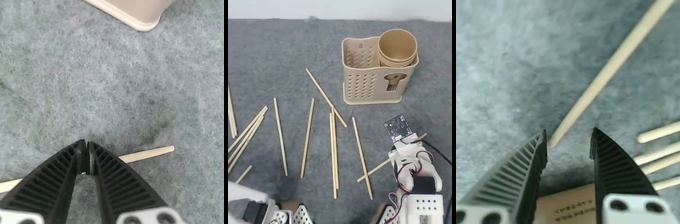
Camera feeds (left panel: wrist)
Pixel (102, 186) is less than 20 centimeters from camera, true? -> yep
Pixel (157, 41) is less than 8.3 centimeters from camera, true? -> nope
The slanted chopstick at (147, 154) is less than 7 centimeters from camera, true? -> nope
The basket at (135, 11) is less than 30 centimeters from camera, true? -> yep
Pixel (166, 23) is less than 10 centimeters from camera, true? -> nope
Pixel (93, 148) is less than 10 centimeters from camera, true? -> nope
